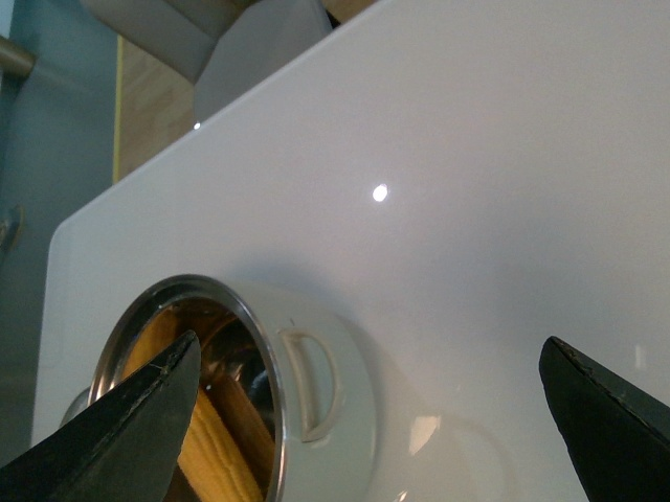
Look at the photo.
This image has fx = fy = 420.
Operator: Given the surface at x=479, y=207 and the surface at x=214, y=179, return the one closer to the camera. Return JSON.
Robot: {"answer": "surface at x=479, y=207"}
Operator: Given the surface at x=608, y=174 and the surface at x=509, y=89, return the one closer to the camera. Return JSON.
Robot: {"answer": "surface at x=608, y=174"}
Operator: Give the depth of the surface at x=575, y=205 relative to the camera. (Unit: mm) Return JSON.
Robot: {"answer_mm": 341}
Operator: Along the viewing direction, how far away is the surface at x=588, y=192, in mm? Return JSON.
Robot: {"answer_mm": 338}
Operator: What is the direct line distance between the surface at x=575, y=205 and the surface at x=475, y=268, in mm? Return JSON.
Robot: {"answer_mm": 95}
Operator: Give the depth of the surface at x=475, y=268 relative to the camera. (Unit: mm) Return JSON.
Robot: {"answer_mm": 371}
